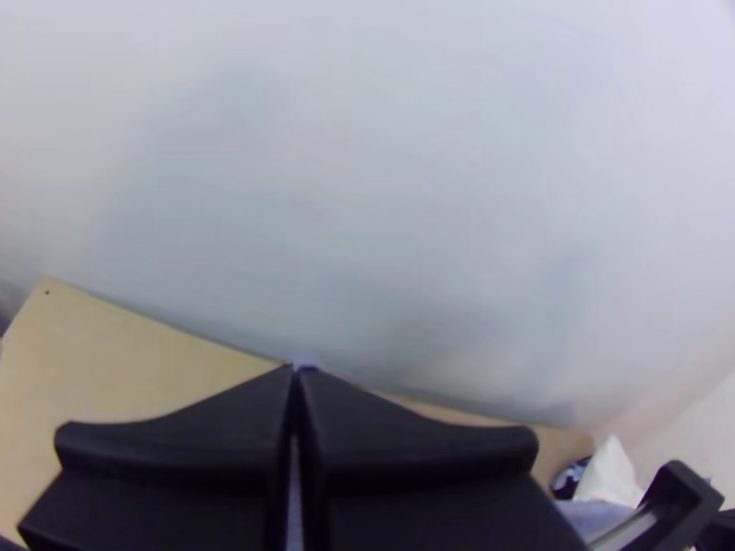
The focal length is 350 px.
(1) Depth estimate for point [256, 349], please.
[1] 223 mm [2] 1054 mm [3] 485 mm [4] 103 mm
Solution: [3]
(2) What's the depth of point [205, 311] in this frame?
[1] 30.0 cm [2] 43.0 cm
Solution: [2]
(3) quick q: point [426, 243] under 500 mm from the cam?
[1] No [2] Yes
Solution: [2]
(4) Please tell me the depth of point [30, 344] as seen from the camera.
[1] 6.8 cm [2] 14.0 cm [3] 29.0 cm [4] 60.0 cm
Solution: [3]
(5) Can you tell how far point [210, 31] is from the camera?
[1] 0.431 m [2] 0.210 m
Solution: [2]
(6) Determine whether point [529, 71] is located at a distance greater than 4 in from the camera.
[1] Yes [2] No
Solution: [1]
